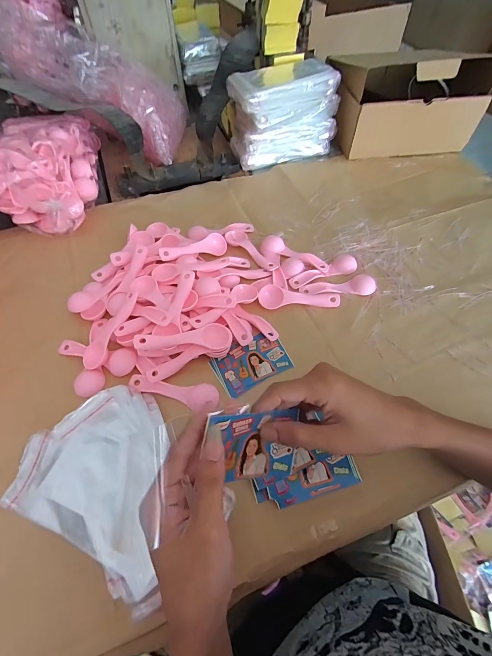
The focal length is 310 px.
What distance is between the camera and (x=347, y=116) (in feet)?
1.996

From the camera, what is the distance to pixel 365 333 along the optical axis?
0.414 meters

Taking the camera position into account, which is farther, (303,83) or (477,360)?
(303,83)

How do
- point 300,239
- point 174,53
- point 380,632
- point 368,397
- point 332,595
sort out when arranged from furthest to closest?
point 174,53 > point 300,239 > point 332,595 > point 380,632 > point 368,397

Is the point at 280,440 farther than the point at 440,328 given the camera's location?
No

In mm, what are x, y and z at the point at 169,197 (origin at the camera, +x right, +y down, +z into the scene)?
(-147, -251, 592)

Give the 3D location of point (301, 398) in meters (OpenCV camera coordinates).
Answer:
(0.045, 0.058, 0.252)

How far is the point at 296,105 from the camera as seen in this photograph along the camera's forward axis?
0.574m

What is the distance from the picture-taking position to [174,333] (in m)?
0.379

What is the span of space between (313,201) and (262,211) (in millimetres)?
100

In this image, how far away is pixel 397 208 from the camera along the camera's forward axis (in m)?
0.556

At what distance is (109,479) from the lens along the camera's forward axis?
309 mm

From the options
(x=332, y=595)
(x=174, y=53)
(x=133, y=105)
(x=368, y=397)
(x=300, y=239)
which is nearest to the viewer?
(x=368, y=397)

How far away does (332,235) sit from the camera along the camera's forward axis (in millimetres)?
508

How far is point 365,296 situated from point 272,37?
0.526 metres

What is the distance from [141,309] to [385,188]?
51.6 cm

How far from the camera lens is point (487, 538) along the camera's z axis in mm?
739

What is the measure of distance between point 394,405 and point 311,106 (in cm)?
59.1

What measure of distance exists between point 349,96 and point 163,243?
459 millimetres

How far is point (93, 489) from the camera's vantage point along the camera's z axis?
0.995ft

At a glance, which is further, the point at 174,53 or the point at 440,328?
the point at 174,53

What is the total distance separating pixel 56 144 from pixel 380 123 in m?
0.694

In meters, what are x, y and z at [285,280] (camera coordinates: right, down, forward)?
(0.058, -0.070, 0.455)
